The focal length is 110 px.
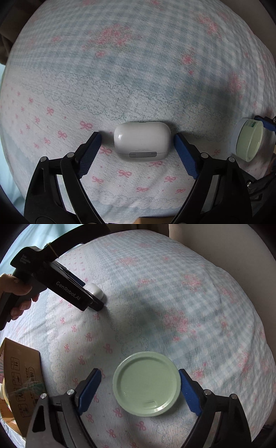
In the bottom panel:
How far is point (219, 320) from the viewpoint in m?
0.138

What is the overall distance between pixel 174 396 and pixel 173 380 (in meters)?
0.017

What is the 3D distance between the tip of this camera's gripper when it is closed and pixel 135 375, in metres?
0.030

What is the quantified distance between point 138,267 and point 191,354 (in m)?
0.200

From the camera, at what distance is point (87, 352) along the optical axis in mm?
147

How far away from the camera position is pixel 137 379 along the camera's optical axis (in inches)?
3.86

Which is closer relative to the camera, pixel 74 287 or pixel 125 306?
pixel 74 287

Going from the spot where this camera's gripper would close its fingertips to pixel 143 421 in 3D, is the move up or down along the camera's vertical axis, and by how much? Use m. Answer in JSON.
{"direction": "down", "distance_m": 0.068}

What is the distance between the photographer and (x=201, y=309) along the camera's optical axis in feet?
0.482

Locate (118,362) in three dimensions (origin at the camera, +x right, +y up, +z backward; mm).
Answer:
(-26, -27, -140)

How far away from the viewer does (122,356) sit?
0.464 feet

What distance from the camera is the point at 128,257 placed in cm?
20.6

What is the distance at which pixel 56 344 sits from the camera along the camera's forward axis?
0.508 feet

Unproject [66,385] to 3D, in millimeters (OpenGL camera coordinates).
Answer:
(-117, -72, -134)

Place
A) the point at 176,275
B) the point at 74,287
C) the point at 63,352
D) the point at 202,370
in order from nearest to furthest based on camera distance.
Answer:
the point at 74,287 < the point at 202,370 < the point at 63,352 < the point at 176,275

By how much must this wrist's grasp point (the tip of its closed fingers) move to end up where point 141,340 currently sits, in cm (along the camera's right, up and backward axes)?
(0.4, 3.9, -1.6)

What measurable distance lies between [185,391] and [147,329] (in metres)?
0.096

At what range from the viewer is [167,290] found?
6.43 inches

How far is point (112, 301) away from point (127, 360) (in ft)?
0.376

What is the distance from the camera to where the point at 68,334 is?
0.158 m

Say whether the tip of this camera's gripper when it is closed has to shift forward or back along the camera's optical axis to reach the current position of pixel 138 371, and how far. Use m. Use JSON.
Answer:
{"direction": "back", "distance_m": 0.029}

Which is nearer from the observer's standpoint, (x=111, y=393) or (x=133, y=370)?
(x=133, y=370)

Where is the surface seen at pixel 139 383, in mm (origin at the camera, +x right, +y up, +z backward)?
(1, -40, -97)

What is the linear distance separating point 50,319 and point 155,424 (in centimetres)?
27.5

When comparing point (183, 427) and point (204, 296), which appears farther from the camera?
point (204, 296)

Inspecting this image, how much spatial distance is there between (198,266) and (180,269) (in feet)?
0.210

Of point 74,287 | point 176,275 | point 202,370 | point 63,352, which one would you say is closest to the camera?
point 74,287
